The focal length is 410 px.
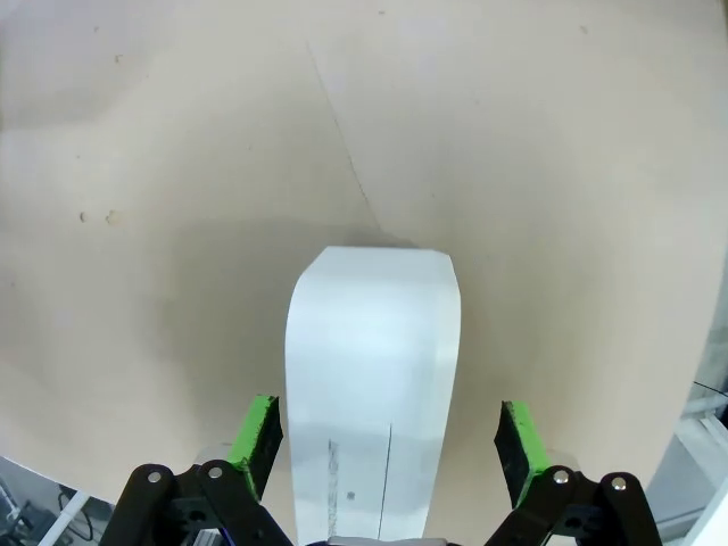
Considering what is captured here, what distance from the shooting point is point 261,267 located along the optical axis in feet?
0.585

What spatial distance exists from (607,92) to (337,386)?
160 millimetres

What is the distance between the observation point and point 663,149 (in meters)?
0.147

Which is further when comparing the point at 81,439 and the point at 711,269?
the point at 81,439

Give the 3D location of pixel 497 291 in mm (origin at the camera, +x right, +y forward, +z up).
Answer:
(58, 174, -5)

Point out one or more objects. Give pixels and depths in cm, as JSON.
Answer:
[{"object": "white box", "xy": [374, 354], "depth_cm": 11.0}]

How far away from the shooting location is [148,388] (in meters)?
0.206

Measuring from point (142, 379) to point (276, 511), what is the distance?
11.7cm

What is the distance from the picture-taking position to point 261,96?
0.156m

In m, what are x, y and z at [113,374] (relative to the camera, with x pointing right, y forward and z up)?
(-0.147, 0.206, -0.055)

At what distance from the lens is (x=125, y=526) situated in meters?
0.067

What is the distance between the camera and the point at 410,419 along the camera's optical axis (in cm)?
11.5

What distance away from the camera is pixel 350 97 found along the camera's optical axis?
0.505 ft

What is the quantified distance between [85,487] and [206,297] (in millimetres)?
231

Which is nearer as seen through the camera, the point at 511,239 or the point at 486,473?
the point at 511,239

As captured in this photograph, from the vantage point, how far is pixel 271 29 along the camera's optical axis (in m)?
0.146
